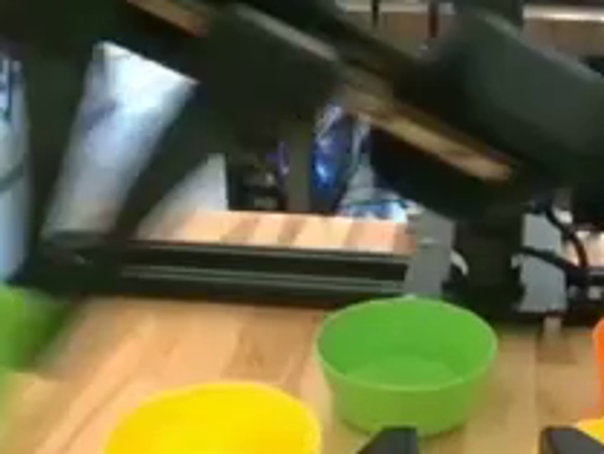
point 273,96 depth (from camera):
18.7 centimetres.
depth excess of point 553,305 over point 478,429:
11.8 centimetres.
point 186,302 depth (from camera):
78.0 centimetres.
